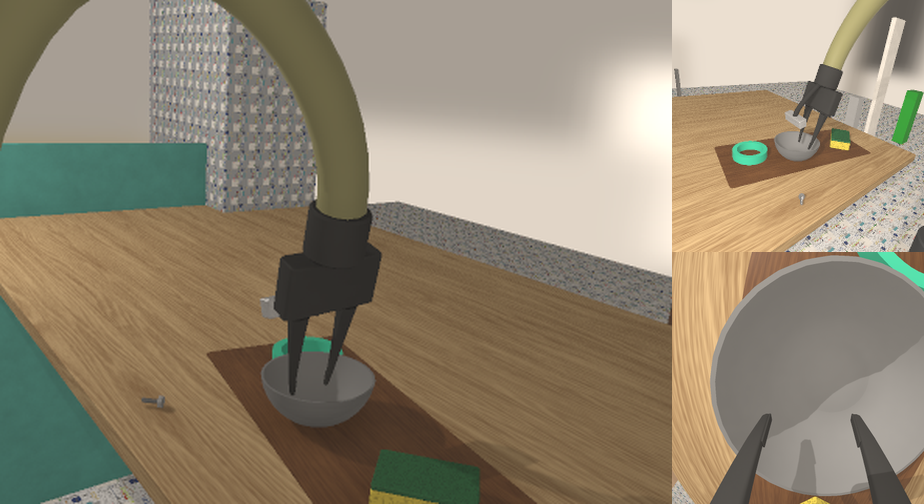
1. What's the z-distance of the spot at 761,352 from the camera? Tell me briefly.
The camera is 4.0 inches from the spot at 761,352.
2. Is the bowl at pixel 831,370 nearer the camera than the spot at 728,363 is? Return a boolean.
False
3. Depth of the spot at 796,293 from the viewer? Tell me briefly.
It's 3.2 inches away.
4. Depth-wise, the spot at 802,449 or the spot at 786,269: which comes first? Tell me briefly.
The nearer one is the spot at 786,269.
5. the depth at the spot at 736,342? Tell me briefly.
Maybe 3.2 inches.
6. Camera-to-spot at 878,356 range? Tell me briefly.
It's about 4.5 inches away.
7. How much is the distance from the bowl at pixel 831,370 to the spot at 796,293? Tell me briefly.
2.5 inches or so.
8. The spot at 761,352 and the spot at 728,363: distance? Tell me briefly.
Looks like 1.0 inches.
